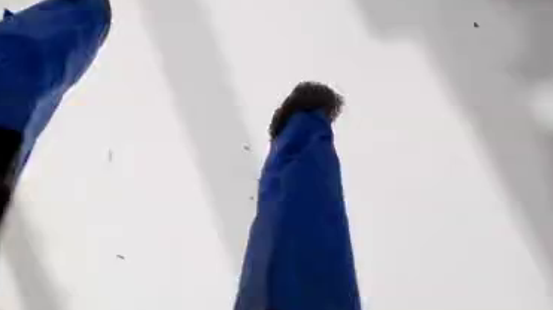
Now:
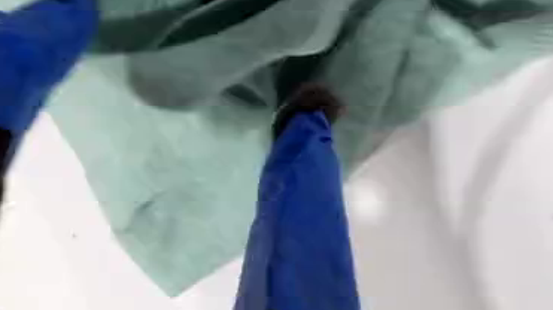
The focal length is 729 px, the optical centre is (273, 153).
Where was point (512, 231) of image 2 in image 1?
out of view
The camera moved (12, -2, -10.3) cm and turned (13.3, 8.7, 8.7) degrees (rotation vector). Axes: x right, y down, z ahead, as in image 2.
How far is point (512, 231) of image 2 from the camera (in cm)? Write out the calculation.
In image 1: out of view, so can't triangulate
Depth by eye ≈ 25.1 cm
